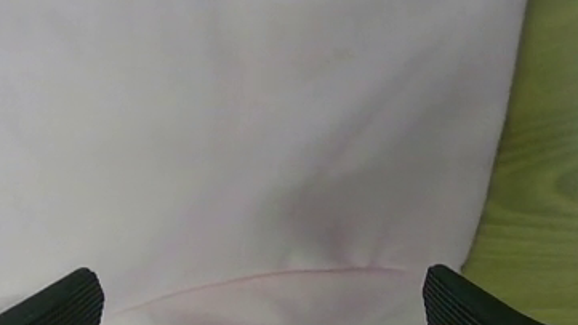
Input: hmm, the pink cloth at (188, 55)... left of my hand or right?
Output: Easy: left.
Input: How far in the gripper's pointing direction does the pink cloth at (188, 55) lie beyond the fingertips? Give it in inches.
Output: About 3.8 in.
